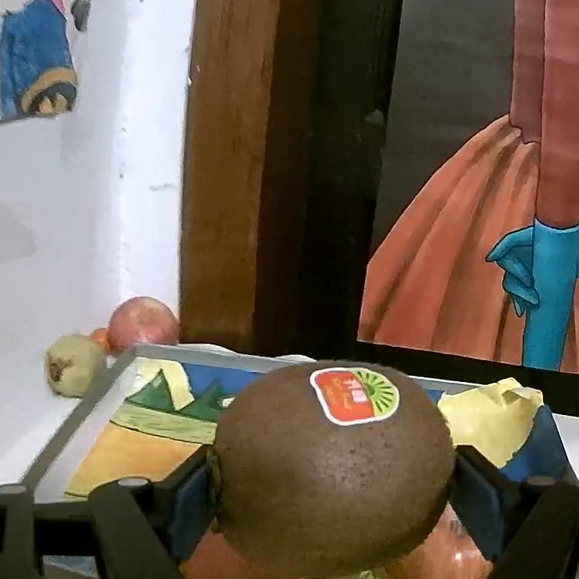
Q1. If the gripper were lined up over the stickered kiwi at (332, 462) but meant to reach the pale pear-like fruit at (75, 361), which way should it shift in the image, right or left? Return JSON.
A1. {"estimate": "left"}

Q2. With a horizontal ruler's zero at the left edge of the photo, which has the larger reading, the stickered kiwi or the red apple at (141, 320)? Return JSON.
A2. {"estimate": "the stickered kiwi"}

Q3. Adding atmospheric haze in post, where far objects fade toward gray, which of the stickered kiwi or the pale pear-like fruit at (75, 361) would keep more of its original color? Return JSON.
A3. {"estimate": "the stickered kiwi"}

Q4. What sign is the red apple's horizontal offset from centre if leftward counts as positive, negative or positive? Return JSON.
A4. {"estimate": "positive"}

